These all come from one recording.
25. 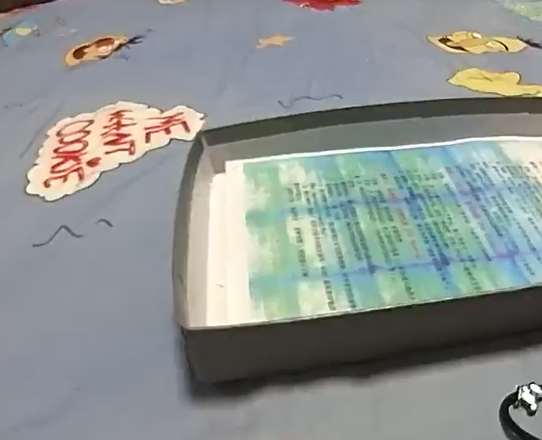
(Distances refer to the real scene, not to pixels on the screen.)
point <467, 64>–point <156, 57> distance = 35.5 cm
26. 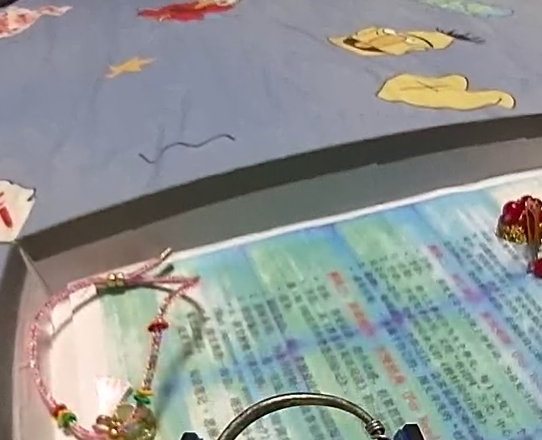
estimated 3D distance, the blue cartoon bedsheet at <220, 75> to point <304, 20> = 17.8 cm
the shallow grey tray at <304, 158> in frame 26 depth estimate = 21.5 cm
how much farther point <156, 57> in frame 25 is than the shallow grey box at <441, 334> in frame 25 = 38.5 cm
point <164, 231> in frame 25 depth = 32.2 cm
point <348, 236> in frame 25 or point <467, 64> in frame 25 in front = Point <348, 236> in frame 25
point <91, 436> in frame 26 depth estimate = 14.9 cm
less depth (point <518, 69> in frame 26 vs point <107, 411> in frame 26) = Point <107, 411> in frame 26
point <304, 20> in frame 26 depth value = 52.9 cm
